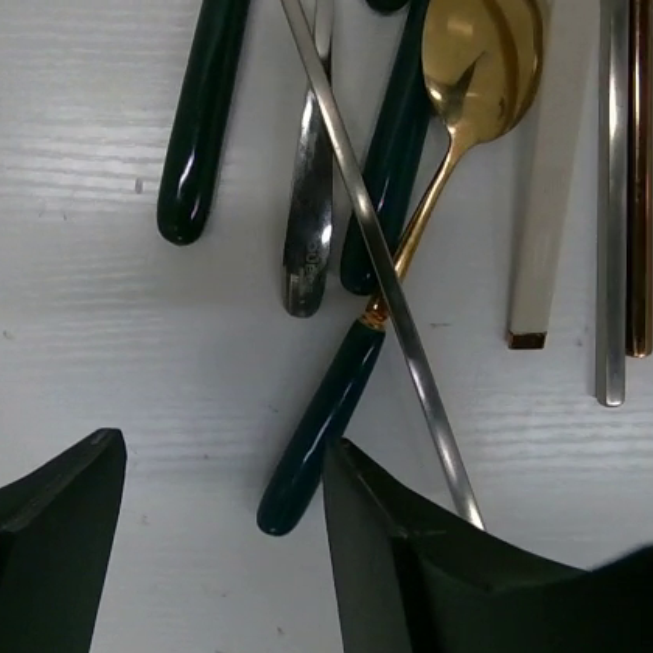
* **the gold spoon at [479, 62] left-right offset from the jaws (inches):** right 3
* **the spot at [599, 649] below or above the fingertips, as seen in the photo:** below
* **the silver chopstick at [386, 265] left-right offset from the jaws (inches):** right 2
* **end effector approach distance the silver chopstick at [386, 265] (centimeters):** 5
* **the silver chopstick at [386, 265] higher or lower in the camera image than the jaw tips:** higher
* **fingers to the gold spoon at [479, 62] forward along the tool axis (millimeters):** 82
